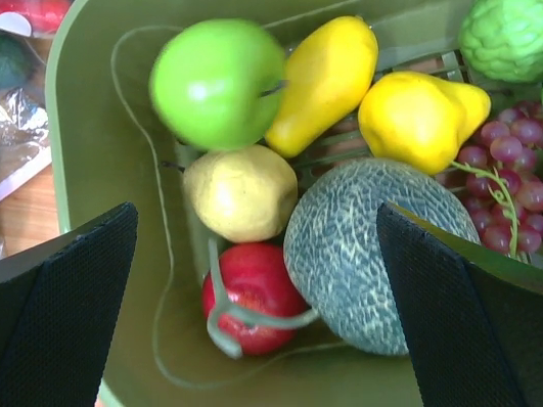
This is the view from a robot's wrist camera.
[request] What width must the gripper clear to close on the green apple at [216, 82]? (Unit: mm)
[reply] 76 millimeters
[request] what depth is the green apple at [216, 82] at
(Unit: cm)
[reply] 20.7 centimeters
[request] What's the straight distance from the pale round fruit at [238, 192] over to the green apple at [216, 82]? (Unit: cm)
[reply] 9.4 centimeters
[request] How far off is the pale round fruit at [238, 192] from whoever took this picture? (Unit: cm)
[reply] 27.7 centimeters
